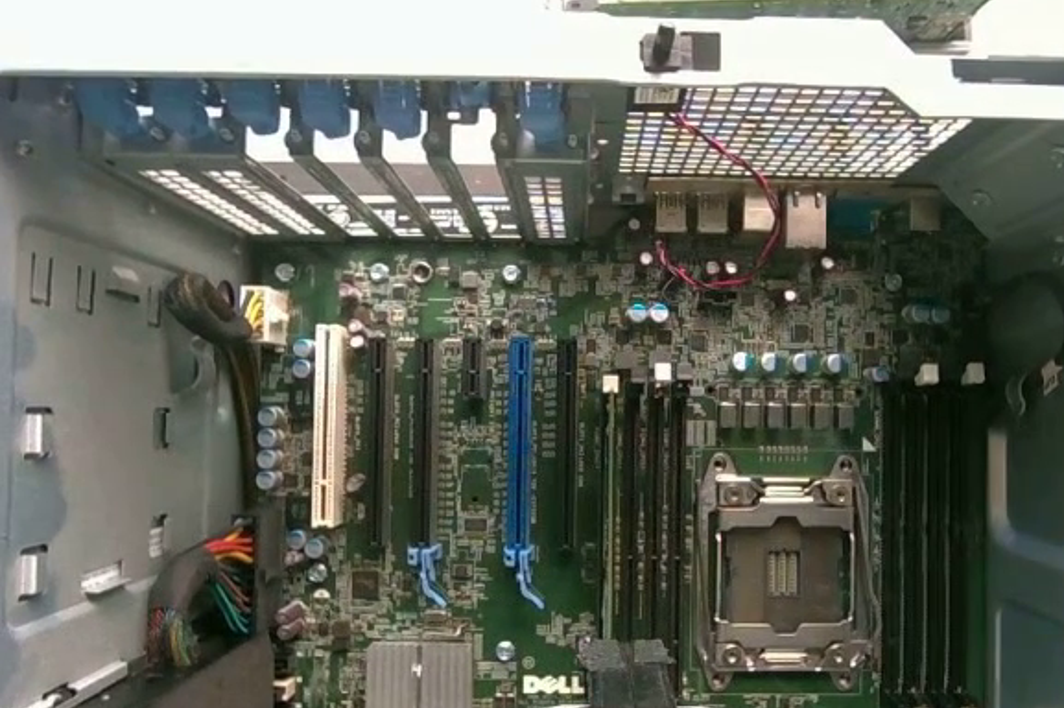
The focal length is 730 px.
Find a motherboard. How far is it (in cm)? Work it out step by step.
Location: (543, 456)
Endpoints: (283, 492), (981, 492)
Apparent size = 981 − 283 = 698 px
Actual size ≈ 31.1 cm
Distance = focal length × actual size ÷ apparent size = 730 × 31.1 ÷ 698 = 32.5 cm
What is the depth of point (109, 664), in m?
0.23
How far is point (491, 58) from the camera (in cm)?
17.3
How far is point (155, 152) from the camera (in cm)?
21.5
